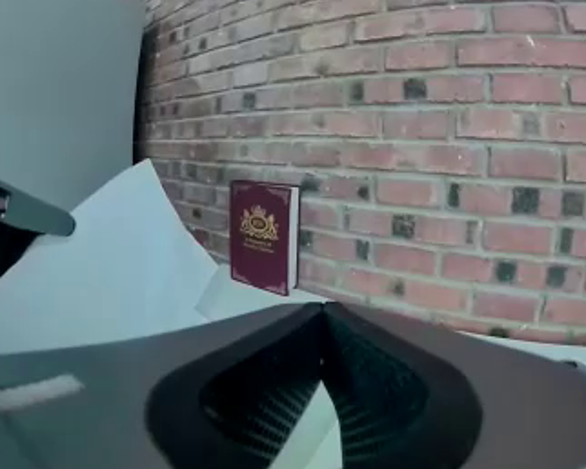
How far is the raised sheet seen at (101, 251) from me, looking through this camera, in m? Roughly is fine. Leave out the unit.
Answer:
0.25
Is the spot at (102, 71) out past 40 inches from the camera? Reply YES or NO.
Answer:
NO.
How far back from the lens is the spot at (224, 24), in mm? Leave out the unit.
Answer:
548
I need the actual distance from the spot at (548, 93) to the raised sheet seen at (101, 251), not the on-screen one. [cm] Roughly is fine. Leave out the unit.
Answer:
60
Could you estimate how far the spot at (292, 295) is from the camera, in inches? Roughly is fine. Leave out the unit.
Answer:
22
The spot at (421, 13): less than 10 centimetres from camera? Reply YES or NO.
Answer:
NO.
